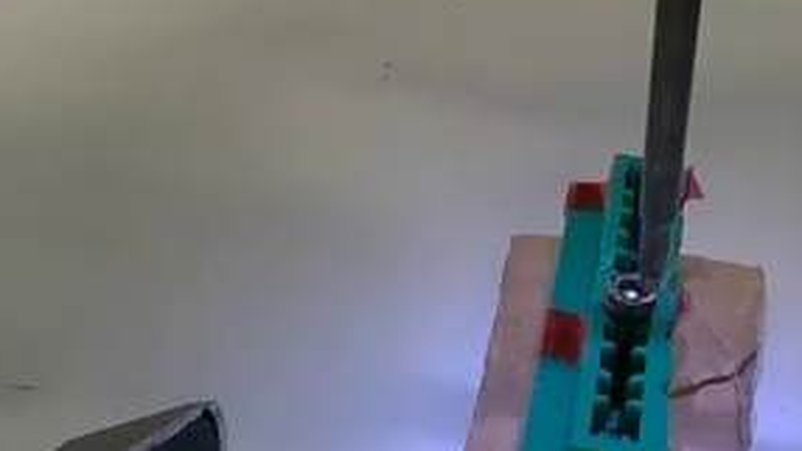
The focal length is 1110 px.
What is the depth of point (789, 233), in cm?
13.6
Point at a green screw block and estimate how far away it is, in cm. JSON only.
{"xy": [595, 435], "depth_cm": 9.0}
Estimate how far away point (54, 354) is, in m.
0.12
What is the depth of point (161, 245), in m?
0.13
